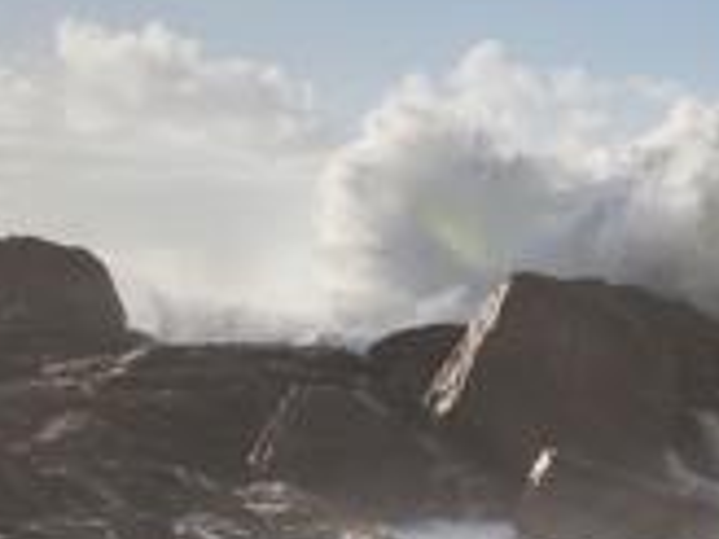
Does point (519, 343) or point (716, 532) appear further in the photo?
point (519, 343)

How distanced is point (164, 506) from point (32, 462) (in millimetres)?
2708

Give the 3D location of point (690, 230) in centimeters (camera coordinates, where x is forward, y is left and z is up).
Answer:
(5047, -853, 102)

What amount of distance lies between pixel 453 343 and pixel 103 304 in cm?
893

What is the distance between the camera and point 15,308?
146ft

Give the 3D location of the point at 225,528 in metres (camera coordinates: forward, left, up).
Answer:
(31.32, 2.04, -4.03)

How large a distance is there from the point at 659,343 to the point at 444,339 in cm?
467

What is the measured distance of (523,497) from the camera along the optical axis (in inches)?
1305

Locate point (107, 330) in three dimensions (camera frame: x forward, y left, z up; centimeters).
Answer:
(4480, 548, -136)

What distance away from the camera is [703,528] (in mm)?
31335

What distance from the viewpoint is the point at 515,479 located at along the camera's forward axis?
3522cm

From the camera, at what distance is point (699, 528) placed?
3131 centimetres

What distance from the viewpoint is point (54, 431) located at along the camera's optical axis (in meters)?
35.7

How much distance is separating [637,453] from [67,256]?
51.1 ft

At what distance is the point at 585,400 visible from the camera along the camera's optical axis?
37230 millimetres

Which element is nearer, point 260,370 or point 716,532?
point 716,532

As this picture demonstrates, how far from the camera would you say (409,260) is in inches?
2189

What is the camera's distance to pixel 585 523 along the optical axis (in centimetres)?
3162

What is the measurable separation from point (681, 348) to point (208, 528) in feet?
40.5

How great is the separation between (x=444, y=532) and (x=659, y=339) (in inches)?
305
